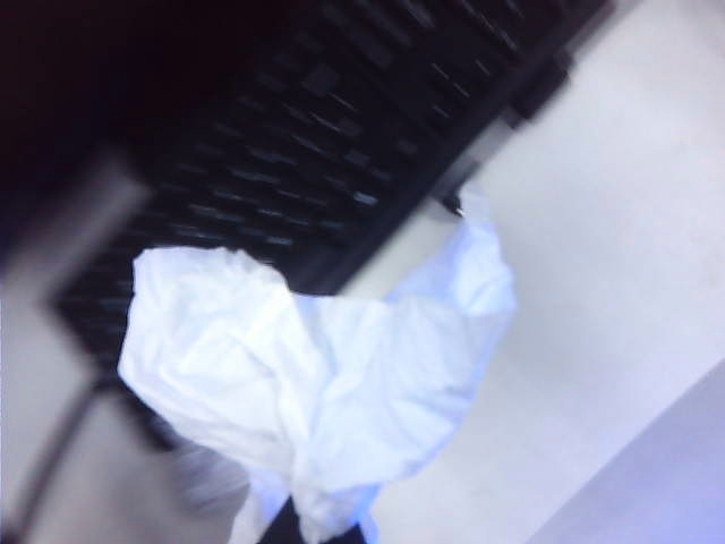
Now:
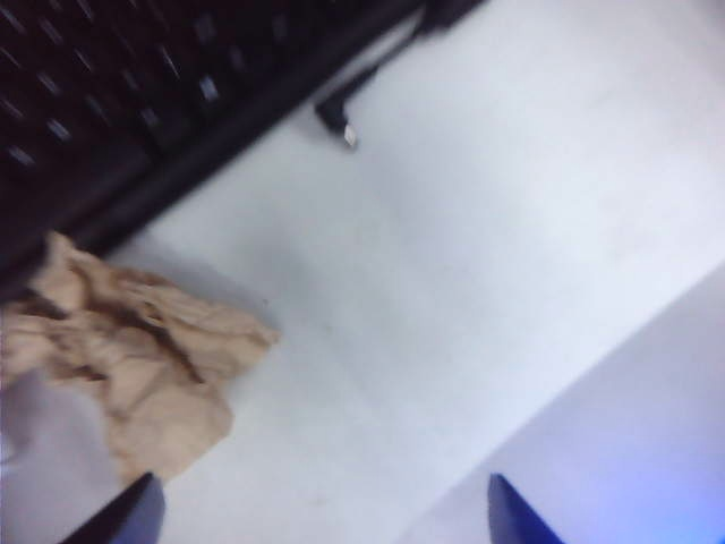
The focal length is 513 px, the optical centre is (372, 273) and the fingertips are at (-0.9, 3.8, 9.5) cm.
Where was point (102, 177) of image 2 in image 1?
[304, 266]
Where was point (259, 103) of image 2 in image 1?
[397, 202]
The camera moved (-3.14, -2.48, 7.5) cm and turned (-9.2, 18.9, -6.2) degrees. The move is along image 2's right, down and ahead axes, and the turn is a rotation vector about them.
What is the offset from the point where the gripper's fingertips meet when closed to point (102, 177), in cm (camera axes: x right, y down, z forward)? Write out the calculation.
Match in image 1: (304, 266)
Lens distortion: small
Without the rotation = (304, 266) rotated by (9.2, -18.9, 6.2) degrees = (120, 158)
Shift in y = 158 − 177 = -19 px
Pixels from centre = 158 − 273 = -115 px
Depth = (focal length × move down − pixels from centre × move ahead) / shift = (513 × (-2.48) − (-115) × 7.5) / (-19) = (-1272.24 − (-862.5)) / (-19) = -409.74 / (-19) = 21.6 cm
Right of the camera = (x − centre x) × depth / focal length = (102 − 372) × 21.6 / 513 = -11.4 cm
Down from the camera = (y − centre y) × depth / focal length = (177 − 273) × 21.6 / 513 = -4.0 cm
From the fingertips = (right, down, depth) − fingertips = (-11.4, -4.0, 21.6) − (-0.9, 3.8, 9.5) = (-10.5, -7.8, 12.1) cm
Between the fingers? no
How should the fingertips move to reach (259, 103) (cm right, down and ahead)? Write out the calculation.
Match in image 1: (397, 202)
Lens distortion: small, but the parallax is too slight for a reliable depth
Depth by eye ≈ 23.2 cm
Right of the camera = (x − centre x) × depth / focal length = (259 − 372) × 23.2 / 513 = -5.1 cm
Down from the camera = (y − centre y) × depth / focal length = (103 − 273) × 23.2 / 513 = -7.7 cm
From the fingertips = (right, down, depth) − fingertips = (-5.1, -7.7, 23.2) − (-0.9, 3.8, 9.5) = (-4.2, -11.5, 13.7) cm
Between the fingers? no
